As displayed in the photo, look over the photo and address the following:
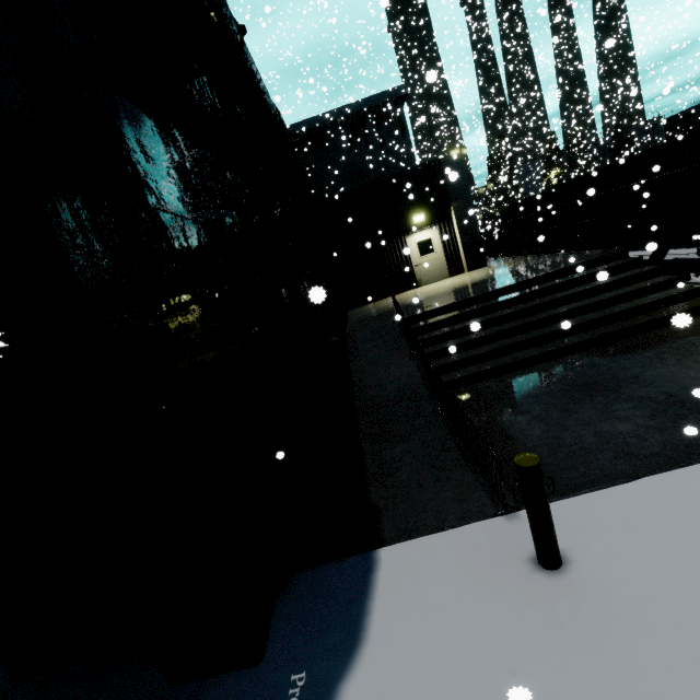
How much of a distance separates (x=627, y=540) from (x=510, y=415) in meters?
3.01

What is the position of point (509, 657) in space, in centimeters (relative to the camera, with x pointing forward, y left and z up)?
(277, -126, -244)

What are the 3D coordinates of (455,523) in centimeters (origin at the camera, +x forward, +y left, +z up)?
(432, -130, -214)

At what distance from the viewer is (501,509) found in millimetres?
4305

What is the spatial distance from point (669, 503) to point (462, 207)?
1442 centimetres

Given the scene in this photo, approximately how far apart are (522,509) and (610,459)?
142 centimetres

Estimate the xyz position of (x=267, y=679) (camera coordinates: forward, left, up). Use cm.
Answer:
(319, 75, -301)

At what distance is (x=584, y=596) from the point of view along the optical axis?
9.93 feet

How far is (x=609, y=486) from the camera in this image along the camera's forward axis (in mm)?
4141

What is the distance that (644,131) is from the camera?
75.9m

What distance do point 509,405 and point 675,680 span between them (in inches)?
178

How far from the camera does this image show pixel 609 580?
3.09 metres

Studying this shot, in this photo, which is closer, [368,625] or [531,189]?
[368,625]

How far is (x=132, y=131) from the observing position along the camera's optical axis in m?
5.09

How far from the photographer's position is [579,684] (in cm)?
250

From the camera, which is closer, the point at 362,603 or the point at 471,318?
the point at 362,603

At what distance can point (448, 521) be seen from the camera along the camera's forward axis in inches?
172

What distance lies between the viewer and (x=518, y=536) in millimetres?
3791

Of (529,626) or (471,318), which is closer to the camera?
(529,626)

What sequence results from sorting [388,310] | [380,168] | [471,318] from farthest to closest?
[380,168] > [388,310] > [471,318]

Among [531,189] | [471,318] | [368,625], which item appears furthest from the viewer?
[531,189]

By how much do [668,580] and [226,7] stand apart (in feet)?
35.3

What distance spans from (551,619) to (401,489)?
2.29 metres
